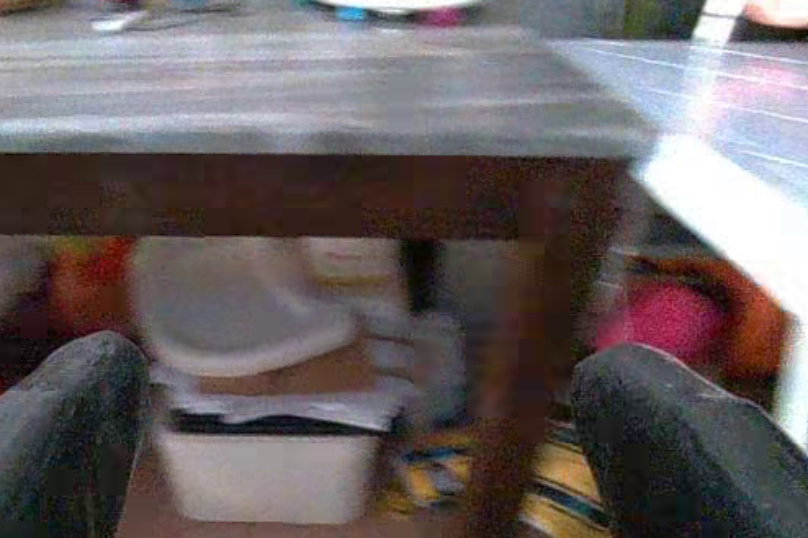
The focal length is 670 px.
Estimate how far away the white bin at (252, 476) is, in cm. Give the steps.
True span ≈ 29.1 cm
Edges: (165, 472), (368, 482)
Span in pixels = √((368 - 165)² + (482 - 472)²) = 203 px
Distance = focal length × true span / span in pixels = 670 × 29.1 / 203 = 96.0 cm
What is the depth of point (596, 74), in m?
0.556
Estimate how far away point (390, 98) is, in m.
0.481
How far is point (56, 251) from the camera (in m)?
1.046
